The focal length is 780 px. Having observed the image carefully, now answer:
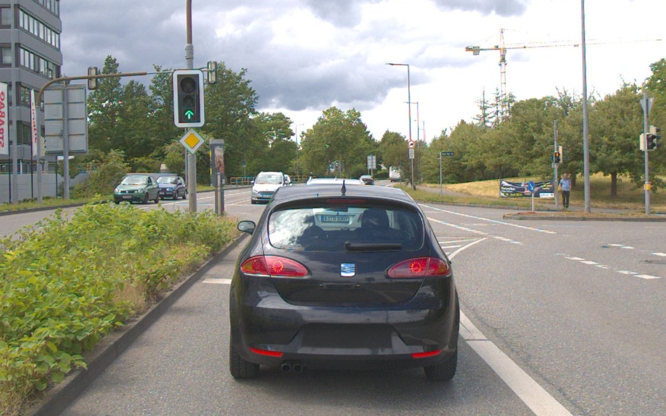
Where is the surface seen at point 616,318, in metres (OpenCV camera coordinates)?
(3.16, 1.17, 8.76)

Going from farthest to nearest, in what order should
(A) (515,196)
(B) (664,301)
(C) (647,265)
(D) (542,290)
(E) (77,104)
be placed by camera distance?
(A) (515,196)
(E) (77,104)
(C) (647,265)
(D) (542,290)
(B) (664,301)

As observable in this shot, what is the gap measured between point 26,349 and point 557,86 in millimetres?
52386

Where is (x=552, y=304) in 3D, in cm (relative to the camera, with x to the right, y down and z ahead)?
(270, 113, 965)

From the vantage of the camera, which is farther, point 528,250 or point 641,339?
point 528,250

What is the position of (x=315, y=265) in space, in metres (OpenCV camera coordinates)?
(-0.12, 0.38, 5.37)

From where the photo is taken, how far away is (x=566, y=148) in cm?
4092

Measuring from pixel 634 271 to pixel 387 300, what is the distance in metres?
9.27

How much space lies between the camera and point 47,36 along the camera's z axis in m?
78.0

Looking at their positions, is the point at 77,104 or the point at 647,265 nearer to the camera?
the point at 647,265

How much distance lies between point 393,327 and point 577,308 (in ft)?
15.5

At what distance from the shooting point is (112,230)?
1307 cm

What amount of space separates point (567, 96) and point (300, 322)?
51.7 meters

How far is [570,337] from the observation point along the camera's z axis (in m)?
7.80

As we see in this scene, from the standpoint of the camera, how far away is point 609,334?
786 centimetres

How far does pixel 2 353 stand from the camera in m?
5.21

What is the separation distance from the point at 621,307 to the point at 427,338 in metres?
5.10

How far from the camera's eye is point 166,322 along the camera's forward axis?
8.18 metres

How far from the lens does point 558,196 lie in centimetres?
4767

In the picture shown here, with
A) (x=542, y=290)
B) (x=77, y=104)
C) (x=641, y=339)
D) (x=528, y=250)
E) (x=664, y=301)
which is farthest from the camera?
(x=77, y=104)

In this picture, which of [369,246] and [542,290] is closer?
[369,246]

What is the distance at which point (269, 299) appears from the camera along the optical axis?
17.3ft

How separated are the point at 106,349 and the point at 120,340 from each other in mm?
393
